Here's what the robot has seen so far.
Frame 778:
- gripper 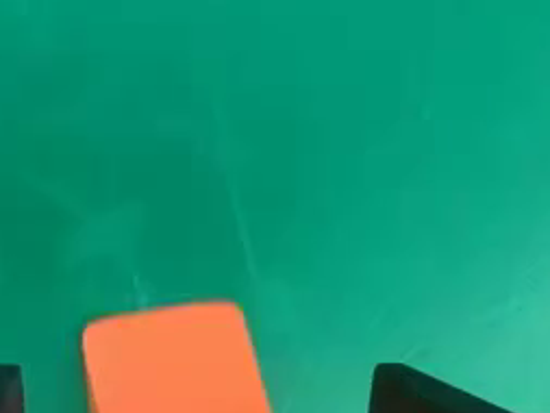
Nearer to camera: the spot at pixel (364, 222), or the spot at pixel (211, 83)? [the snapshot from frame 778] The spot at pixel (211, 83).
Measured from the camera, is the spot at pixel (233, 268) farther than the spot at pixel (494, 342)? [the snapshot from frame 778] No.
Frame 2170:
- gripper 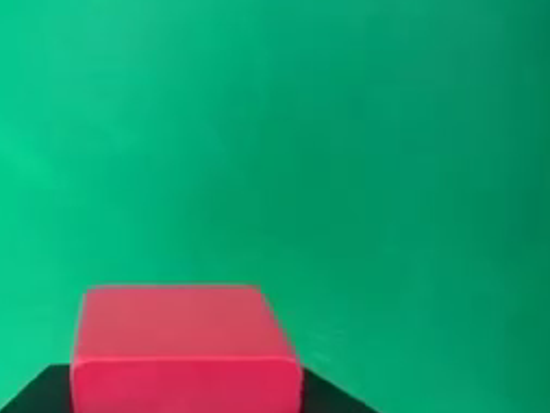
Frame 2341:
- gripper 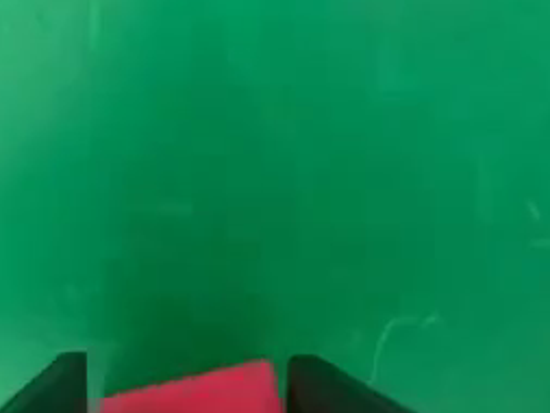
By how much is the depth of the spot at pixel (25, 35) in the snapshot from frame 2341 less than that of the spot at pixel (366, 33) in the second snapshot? 4.7 cm.
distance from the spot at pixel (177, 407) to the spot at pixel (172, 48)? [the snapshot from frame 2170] 8.6 cm.
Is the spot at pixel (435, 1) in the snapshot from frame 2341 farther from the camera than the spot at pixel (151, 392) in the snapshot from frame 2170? Yes.
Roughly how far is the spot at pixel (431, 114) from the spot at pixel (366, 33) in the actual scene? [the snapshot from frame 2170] 2.0 cm.
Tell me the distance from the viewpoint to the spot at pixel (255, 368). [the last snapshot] 10.3 cm.
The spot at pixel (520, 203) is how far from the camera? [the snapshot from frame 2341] 11.5 cm.
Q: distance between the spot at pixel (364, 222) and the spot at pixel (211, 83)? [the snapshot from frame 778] 4.4 cm.
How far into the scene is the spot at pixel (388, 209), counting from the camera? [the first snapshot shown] 15.3 cm.
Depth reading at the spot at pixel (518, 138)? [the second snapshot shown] 15.1 cm.
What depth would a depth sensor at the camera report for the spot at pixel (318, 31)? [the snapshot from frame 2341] 10.6 cm.
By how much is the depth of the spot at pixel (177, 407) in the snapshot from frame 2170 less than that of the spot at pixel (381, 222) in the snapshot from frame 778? 6.9 cm.
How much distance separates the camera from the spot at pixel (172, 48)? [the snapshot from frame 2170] 14.8 cm.
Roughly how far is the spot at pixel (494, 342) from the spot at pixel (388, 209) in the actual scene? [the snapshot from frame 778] 4.8 cm.
